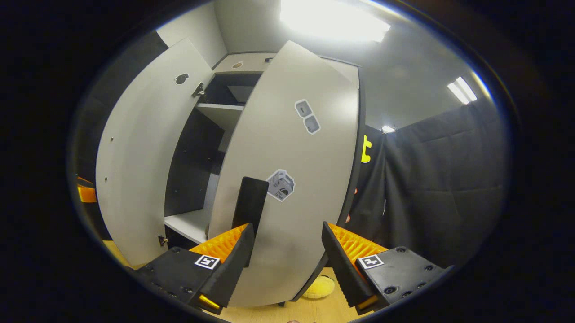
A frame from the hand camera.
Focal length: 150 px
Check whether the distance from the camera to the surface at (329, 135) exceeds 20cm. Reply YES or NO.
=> YES
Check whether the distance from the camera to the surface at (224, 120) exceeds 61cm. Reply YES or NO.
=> NO
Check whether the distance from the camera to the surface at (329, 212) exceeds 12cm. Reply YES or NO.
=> YES
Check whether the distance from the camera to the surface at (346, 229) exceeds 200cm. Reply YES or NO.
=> NO
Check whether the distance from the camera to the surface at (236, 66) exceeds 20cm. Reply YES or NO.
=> YES
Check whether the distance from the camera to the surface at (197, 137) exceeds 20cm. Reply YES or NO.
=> YES
